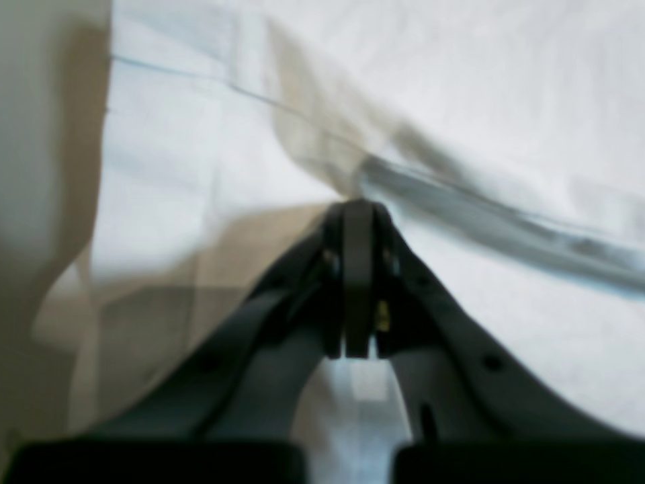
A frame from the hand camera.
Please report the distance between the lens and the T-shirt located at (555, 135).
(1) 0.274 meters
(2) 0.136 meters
2
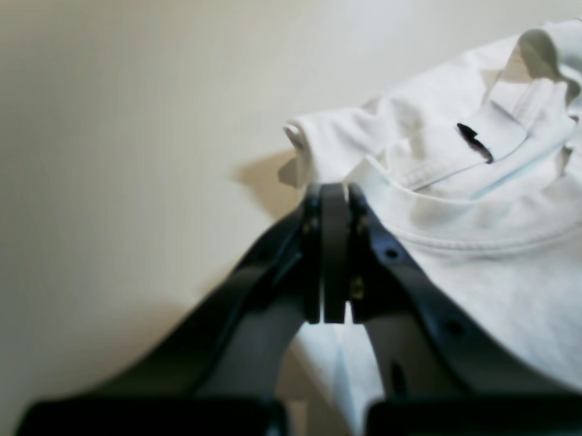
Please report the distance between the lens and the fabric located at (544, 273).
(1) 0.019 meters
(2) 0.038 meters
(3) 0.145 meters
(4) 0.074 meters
3
